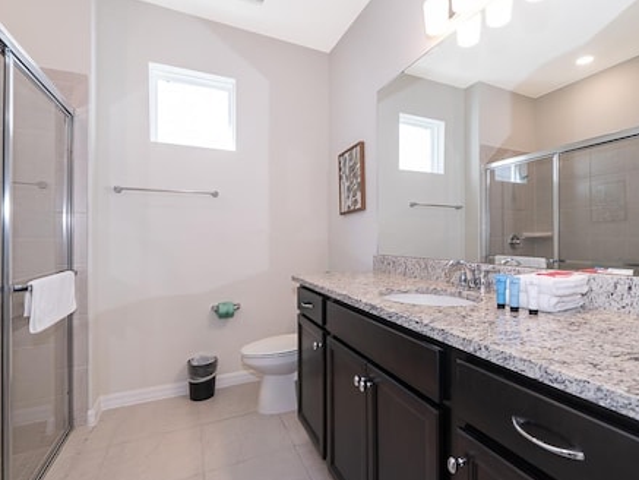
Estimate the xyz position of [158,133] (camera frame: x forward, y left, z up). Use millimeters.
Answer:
(2411, 1095, 742)

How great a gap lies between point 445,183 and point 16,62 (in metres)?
1.92

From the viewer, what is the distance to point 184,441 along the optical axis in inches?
72.9

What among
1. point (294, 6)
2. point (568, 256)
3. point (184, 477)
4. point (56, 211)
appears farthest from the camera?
point (294, 6)

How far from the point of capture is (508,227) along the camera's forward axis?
1262 millimetres

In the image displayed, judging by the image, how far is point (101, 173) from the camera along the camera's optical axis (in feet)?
7.36

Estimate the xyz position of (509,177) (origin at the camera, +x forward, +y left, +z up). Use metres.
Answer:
(1.24, -0.77, 0.25)

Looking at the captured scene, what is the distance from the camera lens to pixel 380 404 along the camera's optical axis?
1001mm

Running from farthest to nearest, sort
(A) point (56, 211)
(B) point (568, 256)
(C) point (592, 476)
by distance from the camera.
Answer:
(A) point (56, 211), (B) point (568, 256), (C) point (592, 476)

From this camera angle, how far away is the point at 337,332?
1.31 m

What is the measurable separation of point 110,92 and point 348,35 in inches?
66.2

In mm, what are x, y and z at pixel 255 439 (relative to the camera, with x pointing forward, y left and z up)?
(1823, 330, -1087)

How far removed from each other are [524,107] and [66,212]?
2.37m

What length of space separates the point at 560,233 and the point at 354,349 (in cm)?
83

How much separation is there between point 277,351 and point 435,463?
1.38 metres

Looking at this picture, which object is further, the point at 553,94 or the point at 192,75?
the point at 192,75

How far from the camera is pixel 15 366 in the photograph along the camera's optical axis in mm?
1525

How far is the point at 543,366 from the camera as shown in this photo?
493 millimetres

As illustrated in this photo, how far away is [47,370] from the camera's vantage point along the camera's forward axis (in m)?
1.82

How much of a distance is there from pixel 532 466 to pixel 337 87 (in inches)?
105

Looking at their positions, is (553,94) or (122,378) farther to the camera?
(122,378)

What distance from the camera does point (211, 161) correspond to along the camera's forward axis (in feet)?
8.16

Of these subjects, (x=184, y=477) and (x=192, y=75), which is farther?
(x=192, y=75)
